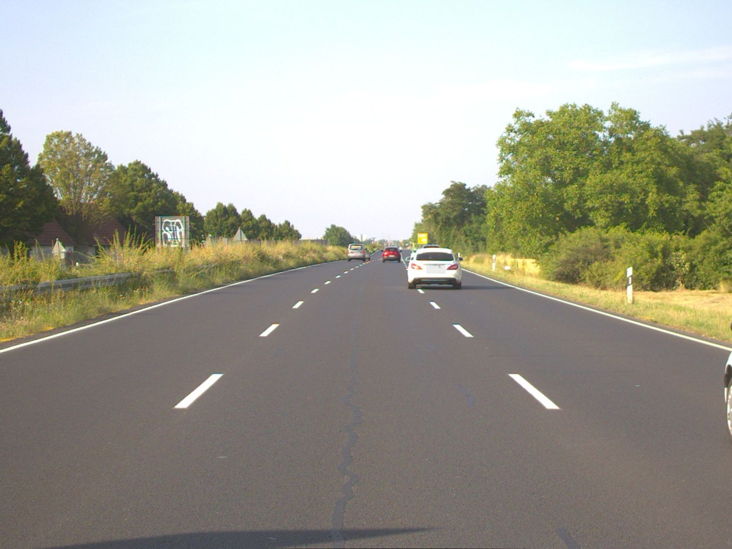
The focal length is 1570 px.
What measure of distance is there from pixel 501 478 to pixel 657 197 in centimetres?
6951

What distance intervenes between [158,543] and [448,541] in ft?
4.98

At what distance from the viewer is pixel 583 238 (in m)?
71.9

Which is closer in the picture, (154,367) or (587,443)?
(587,443)

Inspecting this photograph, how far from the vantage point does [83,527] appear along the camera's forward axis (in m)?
8.57

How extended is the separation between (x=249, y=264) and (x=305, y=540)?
63.8 meters

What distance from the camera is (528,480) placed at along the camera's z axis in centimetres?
1052

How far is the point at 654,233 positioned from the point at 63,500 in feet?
204

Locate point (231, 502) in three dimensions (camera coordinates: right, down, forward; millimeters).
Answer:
(-822, 1380, 9594)

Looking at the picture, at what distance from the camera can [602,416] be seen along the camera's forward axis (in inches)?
566

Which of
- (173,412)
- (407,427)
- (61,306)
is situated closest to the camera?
(407,427)

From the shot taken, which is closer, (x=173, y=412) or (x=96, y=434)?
(x=96, y=434)

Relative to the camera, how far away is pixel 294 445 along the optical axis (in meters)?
12.2

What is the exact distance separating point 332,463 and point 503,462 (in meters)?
1.22

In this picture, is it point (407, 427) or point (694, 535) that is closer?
point (694, 535)

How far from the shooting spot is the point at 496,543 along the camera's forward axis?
8.11 meters

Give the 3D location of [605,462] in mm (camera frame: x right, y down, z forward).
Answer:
(1715, 1344, 11240)

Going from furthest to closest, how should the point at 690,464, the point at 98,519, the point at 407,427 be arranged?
the point at 407,427 > the point at 690,464 > the point at 98,519

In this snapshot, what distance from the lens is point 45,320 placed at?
2806 cm

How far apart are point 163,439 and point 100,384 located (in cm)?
480

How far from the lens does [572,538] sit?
8.26m

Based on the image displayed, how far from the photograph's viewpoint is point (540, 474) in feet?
35.0

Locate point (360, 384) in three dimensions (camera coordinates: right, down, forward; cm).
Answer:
(-6, 122, 1746)
